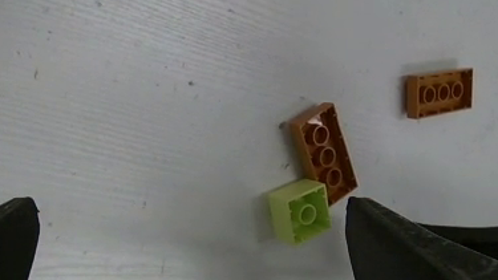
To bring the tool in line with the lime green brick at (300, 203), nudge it right.
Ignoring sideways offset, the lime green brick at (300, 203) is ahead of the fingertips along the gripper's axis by 9.7 cm.
